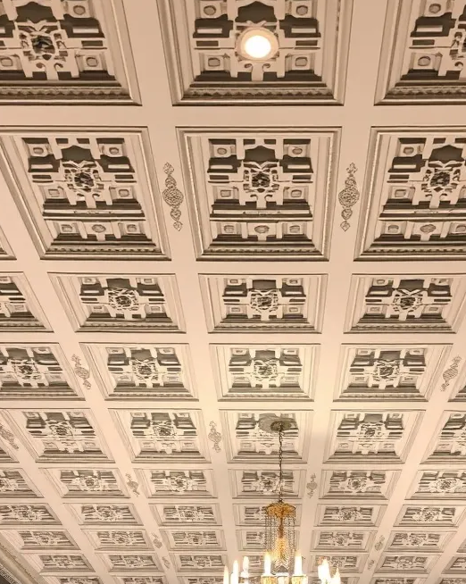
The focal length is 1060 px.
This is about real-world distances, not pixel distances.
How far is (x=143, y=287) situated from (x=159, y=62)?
1.72 m

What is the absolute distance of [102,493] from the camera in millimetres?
7713

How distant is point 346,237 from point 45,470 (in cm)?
358

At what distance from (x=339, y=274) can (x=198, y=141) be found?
3.95 ft

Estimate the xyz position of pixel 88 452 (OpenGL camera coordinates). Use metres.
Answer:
(-0.96, -1.07, -7.08)

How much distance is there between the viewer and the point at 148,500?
787 cm

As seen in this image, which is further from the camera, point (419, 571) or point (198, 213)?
point (419, 571)

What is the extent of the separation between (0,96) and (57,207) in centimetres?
77

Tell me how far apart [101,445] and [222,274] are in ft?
7.92

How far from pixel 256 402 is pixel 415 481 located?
1780 millimetres

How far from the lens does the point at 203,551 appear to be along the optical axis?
909 centimetres

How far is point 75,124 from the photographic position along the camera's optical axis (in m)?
3.90

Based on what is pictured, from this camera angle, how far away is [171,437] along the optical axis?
22.3 feet

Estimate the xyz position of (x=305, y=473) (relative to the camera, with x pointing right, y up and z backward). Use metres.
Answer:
(0.51, -1.27, -7.36)

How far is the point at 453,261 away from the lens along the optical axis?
4.75 metres

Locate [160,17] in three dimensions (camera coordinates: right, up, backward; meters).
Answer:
(-0.23, 0.87, -3.38)

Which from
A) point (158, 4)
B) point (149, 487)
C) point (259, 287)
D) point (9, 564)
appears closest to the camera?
point (158, 4)

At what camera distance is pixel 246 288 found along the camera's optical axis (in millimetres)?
5123

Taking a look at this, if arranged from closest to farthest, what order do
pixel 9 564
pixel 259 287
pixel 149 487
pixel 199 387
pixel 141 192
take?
pixel 141 192 < pixel 259 287 < pixel 199 387 < pixel 149 487 < pixel 9 564

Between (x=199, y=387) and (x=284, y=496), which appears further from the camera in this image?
(x=284, y=496)

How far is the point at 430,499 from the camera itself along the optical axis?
779 centimetres

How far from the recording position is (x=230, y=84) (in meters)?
3.71

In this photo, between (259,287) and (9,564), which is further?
(9,564)
